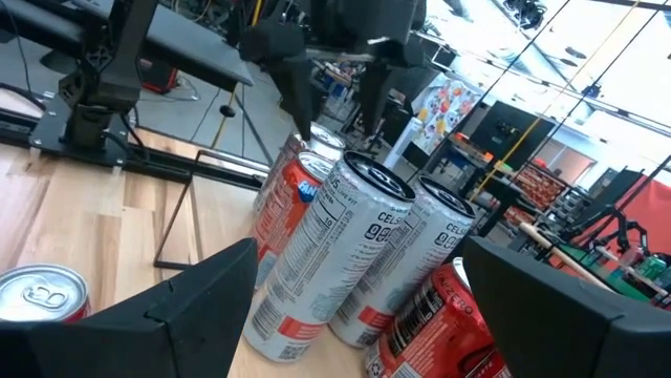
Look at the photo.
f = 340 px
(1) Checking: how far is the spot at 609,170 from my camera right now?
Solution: 435.2 cm
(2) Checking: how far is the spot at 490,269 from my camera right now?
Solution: 9.2 cm
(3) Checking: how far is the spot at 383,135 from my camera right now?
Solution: 512.0 cm
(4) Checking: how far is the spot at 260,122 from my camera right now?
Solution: 385.5 cm
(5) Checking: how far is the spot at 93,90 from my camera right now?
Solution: 49.5 cm
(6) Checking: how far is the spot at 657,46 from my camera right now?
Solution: 347.1 cm
